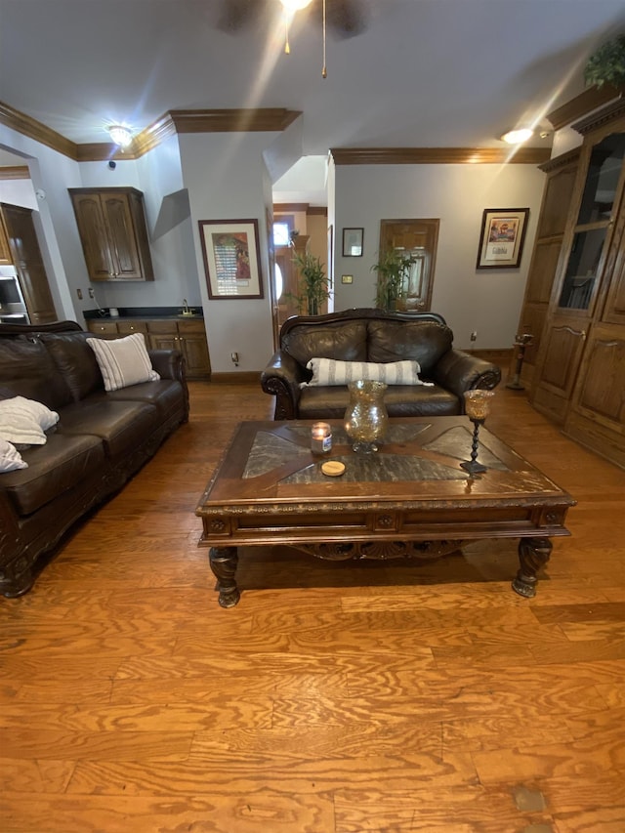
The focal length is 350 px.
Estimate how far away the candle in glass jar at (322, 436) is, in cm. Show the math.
Opposite edges: (320, 421), (322, 455)
Real span ≈ 15.1 cm
Apparent span = √((322 − 320)² + (455 − 421)²) = 34 px
Distance = focal length × real span ÷ apparent span = 350 × 15.1 ÷ 34 = 155.4 cm
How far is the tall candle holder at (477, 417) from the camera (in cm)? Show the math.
Opposite edges: (480, 389), (471, 474)
Real span ≈ 34.0 cm
Apparent span = √((480 − 471)² + (474 − 389)²) = 85 px
Distance = focal length × real span ÷ apparent span = 350 × 34.0 ÷ 85 = 140.0 cm
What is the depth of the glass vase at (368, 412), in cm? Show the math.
Opposite edges: (370, 380), (363, 452)
Real span ≈ 32.7 cm
Apparent span = √((370 − 363)² + (452 − 380)²) = 72 px
Distance = focal length × real span ÷ apparent span = 350 × 32.7 ÷ 72 = 159.0 cm
